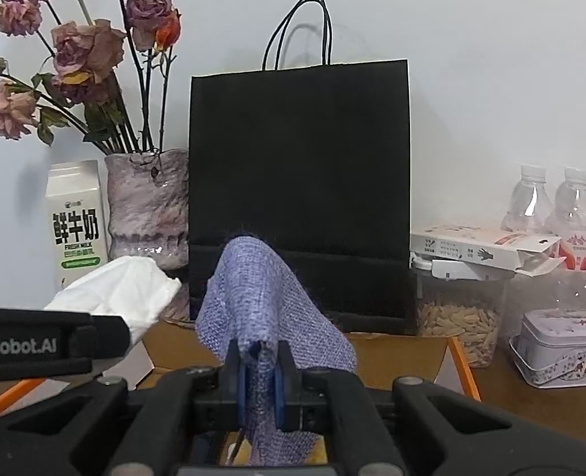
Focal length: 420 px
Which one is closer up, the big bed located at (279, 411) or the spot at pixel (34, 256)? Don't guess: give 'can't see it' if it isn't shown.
can't see it

